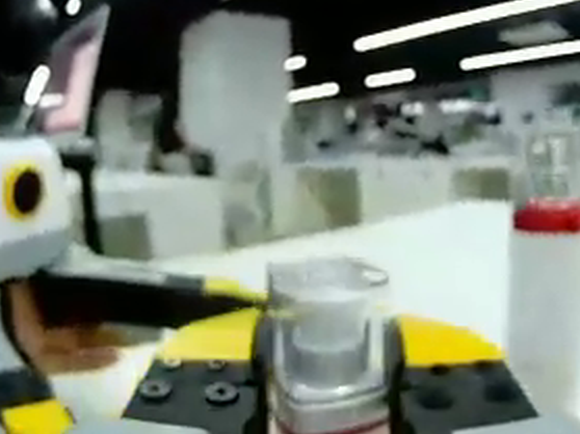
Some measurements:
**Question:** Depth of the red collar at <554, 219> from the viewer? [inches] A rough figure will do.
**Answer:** Approx. 6in

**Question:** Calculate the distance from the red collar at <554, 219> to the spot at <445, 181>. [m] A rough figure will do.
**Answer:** Approx. 2.71m

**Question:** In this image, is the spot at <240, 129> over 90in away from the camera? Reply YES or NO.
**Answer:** YES

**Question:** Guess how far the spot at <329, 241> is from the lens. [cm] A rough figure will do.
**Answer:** Approx. 75cm

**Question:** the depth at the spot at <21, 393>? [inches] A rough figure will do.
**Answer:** Approx. 5in

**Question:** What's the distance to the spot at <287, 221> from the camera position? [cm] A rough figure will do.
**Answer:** Approx. 374cm

